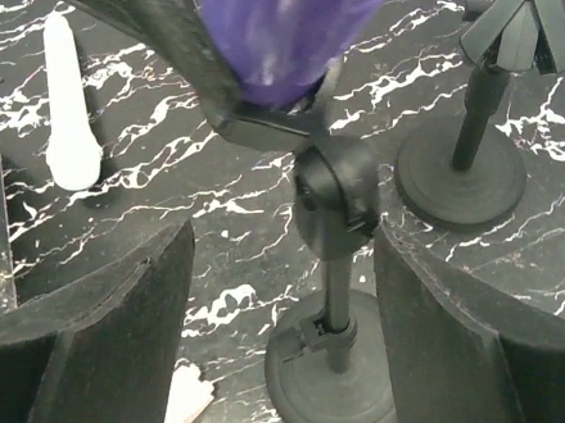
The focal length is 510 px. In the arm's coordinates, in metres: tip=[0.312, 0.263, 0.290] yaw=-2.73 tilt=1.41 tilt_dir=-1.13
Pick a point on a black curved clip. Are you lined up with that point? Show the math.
Black curved clip: pixel (524, 31)
Spot straight below the gripper: (330, 370)
Error right in the image ≈ 0.104 m
Error up in the image ≈ 0.109 m
Image right, in the arm's axes = (cos(yaw), sin(yaw)) = (cos(-2.73), sin(-2.73)) = (-0.916, -0.400)
Image up, in the arm's axes = (-sin(yaw), cos(yaw)) = (0.400, -0.916)
Move = error right × image right + error up × image up = 0.104 × (-0.916, -0.400) + 0.109 × (0.400, -0.916) = (-0.052, -0.141) m
New position = tip + move = (0.312, 0.263) + (-0.052, -0.141) = (0.260, 0.122) m
Distance to move = √((-0.052)² + (-0.141)²) = 0.150 m
Lined up (within 0.02 m)? 0.150 ≥ 0.02, so no
